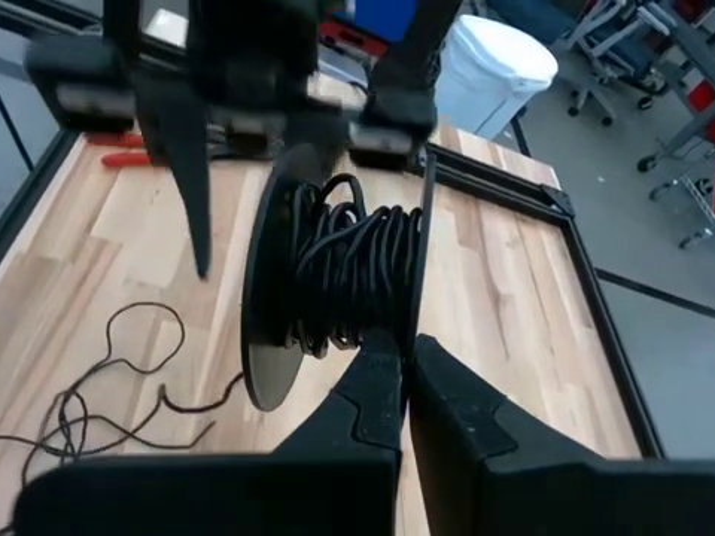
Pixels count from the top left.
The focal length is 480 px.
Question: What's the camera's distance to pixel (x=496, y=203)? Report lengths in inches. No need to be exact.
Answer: 31

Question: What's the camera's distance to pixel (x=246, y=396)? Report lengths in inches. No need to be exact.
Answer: 17

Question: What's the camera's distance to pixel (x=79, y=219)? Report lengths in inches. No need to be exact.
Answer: 18

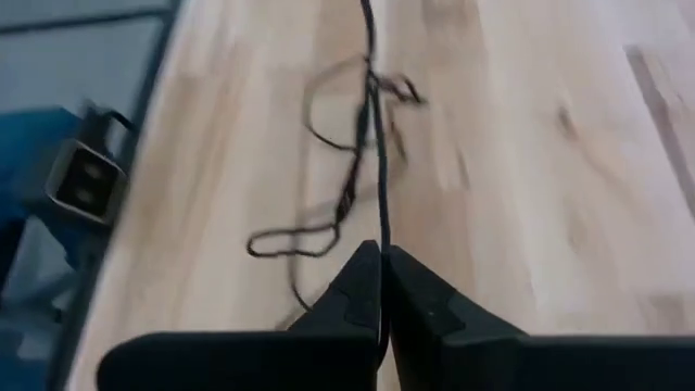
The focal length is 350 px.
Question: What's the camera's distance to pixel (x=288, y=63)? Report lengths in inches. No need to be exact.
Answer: 11

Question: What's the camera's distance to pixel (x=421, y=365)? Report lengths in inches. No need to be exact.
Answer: 3

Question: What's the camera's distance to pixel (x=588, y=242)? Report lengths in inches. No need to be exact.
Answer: 8

